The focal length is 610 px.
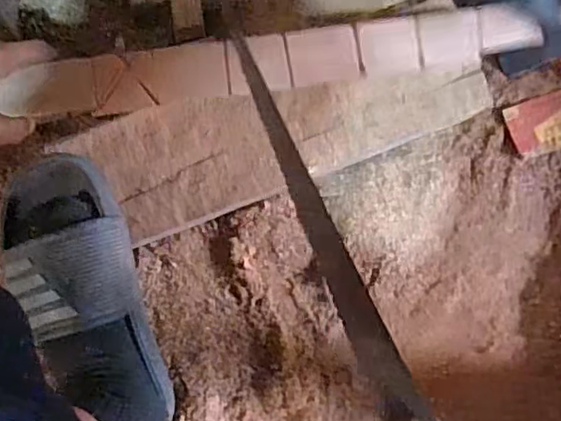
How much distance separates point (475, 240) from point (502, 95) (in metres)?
0.145

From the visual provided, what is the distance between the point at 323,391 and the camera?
1.948ft

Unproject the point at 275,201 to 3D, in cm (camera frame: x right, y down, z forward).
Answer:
(-0.8, -0.9, 60.0)

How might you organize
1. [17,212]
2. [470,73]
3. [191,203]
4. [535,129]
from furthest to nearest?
[535,129]
[470,73]
[191,203]
[17,212]

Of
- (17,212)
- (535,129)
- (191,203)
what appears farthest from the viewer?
(535,129)

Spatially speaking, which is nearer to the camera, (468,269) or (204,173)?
(204,173)

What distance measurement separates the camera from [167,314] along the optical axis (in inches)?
22.16

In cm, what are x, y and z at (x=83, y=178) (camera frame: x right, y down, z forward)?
(-15.6, -2.5, 46.9)

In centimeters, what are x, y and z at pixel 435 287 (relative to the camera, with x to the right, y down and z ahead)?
(14.2, 7.3, 62.4)

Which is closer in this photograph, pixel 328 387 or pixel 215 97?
pixel 215 97

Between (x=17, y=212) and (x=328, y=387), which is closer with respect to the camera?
(x=17, y=212)

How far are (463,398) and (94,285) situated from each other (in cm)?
36.4

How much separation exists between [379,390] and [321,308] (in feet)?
0.309

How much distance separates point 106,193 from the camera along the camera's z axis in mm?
479

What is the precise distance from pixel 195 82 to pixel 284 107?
0.271ft

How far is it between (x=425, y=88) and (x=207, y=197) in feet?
0.730

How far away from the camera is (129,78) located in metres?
0.529

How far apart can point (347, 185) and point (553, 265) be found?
203 mm

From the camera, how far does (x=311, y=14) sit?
2.115 ft

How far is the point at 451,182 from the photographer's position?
2.079 ft

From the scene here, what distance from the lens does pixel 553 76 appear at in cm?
66.3

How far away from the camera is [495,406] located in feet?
2.017

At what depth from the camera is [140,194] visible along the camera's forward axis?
0.529 meters
